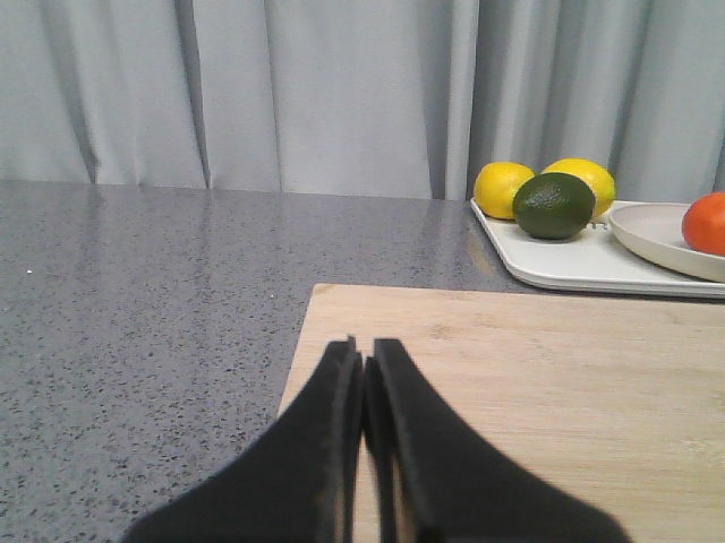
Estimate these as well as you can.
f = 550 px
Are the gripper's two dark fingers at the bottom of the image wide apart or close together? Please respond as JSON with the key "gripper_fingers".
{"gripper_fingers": "close together"}
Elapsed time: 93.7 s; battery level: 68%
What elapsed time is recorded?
The recorded elapsed time is 93.7 s.
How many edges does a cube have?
A cube has twelve edges.
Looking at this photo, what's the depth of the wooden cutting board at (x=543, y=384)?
I'd say 28.4 cm.
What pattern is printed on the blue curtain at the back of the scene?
The curtain is plain and pale grey-white.
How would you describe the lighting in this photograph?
Fairly even and soft.
